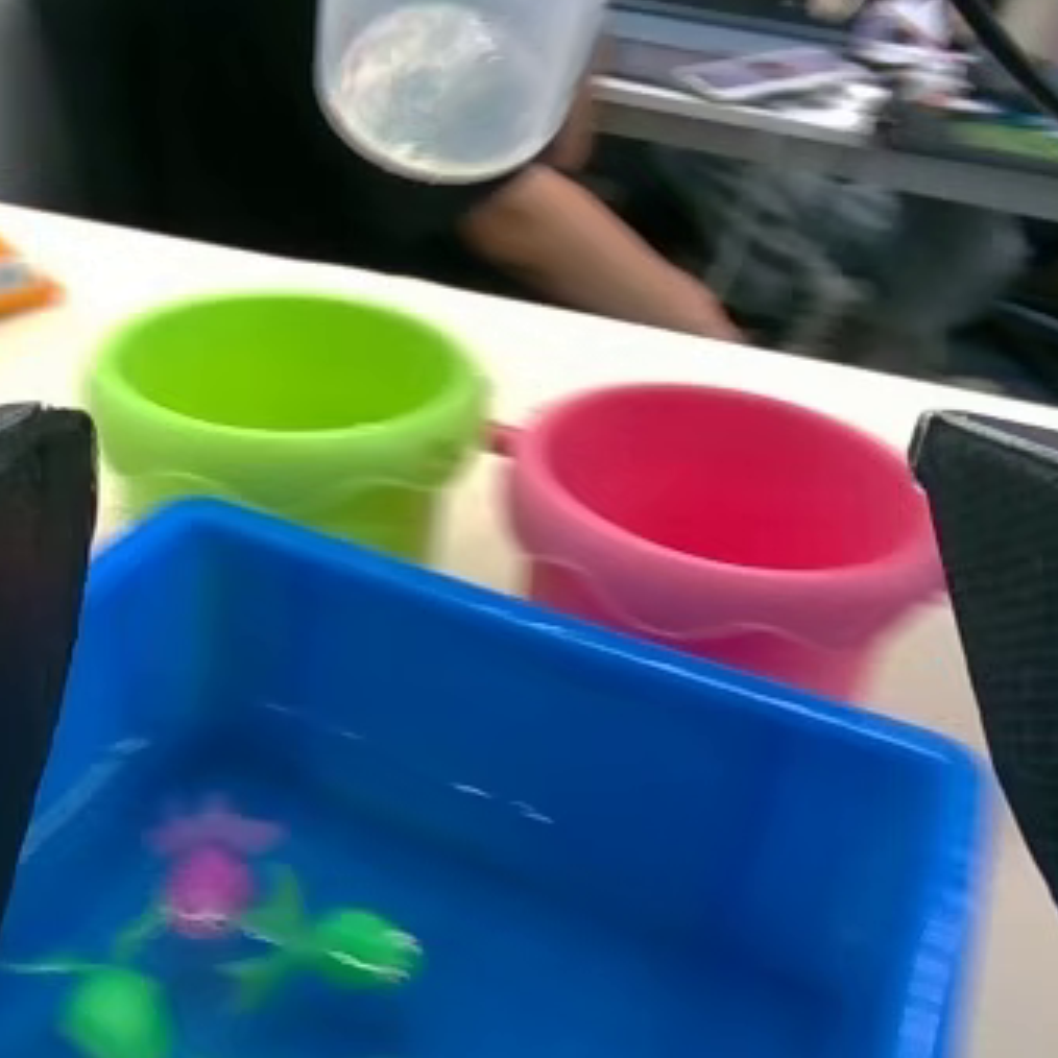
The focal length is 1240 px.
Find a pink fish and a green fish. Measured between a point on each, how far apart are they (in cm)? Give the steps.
Pink fish: at (208, 843), depth ≈ 29.9 cm
Green fish: at (355, 950), depth ≈ 26.8 cm
Offset in the image plane ≈ 4.1 cm
Depth offset = 29.9 - 26.8 = 3.1 cm
Total distance = sqrt(offset in the image plane^2 + depth offset^2) = sqrt(4.1^2 + 3.1^2) = 5.1 cm
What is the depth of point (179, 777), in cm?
30.6
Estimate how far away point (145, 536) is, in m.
0.291
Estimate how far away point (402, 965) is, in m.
0.268
